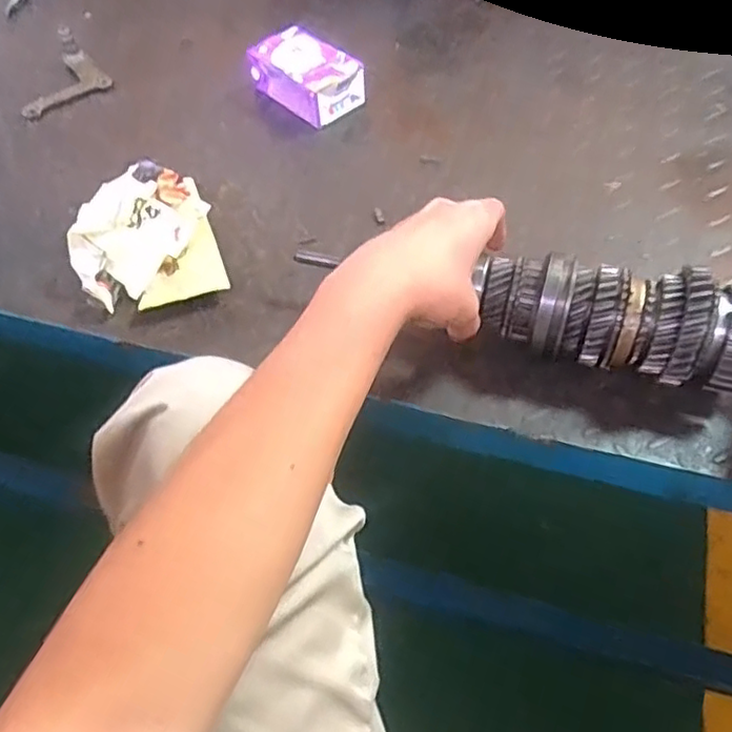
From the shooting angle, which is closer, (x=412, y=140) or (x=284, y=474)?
(x=284, y=474)

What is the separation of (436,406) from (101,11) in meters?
0.680

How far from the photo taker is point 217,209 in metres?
0.552

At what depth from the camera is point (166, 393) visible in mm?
346

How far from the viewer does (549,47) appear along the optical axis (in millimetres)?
681

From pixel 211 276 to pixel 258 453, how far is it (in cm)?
25.1

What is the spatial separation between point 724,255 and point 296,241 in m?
0.338

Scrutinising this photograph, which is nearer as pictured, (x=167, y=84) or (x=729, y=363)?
(x=729, y=363)

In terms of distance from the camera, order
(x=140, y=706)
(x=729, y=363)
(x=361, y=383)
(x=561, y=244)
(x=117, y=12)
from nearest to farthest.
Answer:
(x=140, y=706)
(x=361, y=383)
(x=729, y=363)
(x=561, y=244)
(x=117, y=12)

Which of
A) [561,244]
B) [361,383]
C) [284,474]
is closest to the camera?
[284,474]

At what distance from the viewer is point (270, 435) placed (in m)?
0.290

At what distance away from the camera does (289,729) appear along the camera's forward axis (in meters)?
0.317

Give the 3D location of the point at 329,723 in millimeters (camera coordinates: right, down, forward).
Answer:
(-19, 184, 333)

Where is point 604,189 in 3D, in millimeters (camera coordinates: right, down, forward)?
(206, -152, 558)

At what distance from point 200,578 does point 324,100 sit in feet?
1.579

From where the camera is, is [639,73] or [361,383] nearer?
[361,383]

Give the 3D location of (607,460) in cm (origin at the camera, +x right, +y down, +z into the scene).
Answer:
(15.6, 6.1, 41.8)

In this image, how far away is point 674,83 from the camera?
63.5 centimetres

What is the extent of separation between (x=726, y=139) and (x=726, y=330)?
0.947 feet

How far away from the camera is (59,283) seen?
1.671ft

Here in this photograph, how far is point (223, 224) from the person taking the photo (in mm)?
541

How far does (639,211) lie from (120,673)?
0.502 m

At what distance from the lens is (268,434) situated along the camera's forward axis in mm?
290
